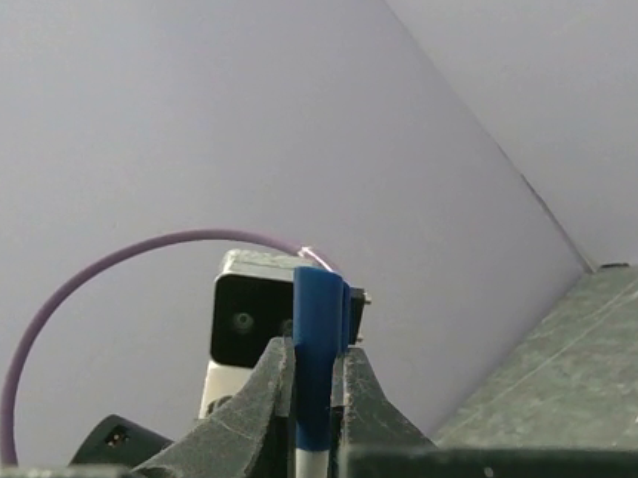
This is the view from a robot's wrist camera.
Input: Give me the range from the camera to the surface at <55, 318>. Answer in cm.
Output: 72.0
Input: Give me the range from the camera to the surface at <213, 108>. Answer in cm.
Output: 79.4
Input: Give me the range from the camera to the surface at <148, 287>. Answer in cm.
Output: 75.0
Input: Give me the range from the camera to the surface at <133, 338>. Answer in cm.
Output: 73.9
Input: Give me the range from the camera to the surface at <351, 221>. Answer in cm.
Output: 82.7
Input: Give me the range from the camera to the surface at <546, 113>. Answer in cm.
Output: 77.9
